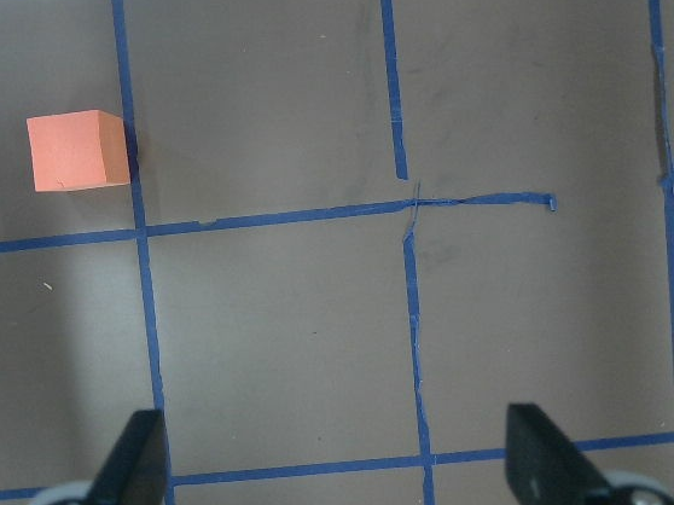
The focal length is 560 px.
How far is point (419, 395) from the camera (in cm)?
51.6
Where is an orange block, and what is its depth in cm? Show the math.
Location: (79, 146)
Edges: (32, 156), (124, 145)
Apparent size = sqrt((124 - 32)^2 + (156 - 145)^2) = 93 px
Real size: about 7.6 cm
Depth = focal length * real size / apparent size = 560 * 7.6 / 93 = 45.8 cm
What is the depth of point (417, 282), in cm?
51.1
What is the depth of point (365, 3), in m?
0.50
